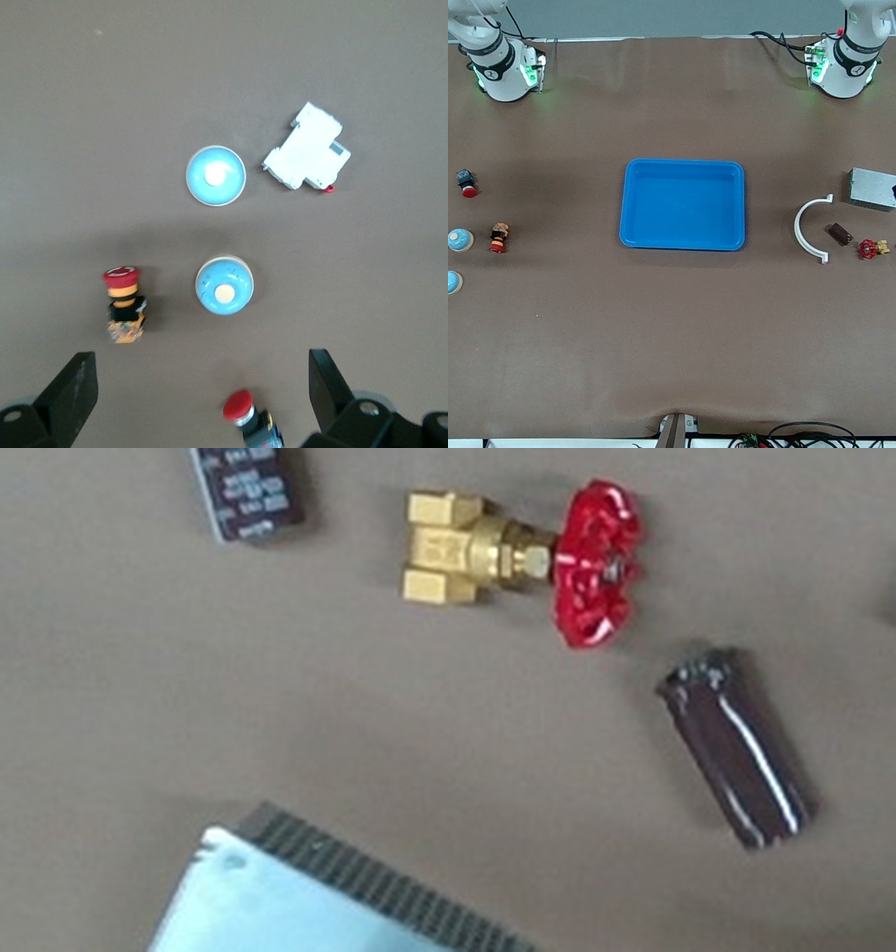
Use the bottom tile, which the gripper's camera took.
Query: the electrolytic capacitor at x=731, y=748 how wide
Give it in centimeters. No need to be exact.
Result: 3 cm
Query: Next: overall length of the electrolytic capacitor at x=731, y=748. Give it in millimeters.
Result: 68 mm
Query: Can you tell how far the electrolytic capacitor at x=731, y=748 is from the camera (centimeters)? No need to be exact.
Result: 41 cm
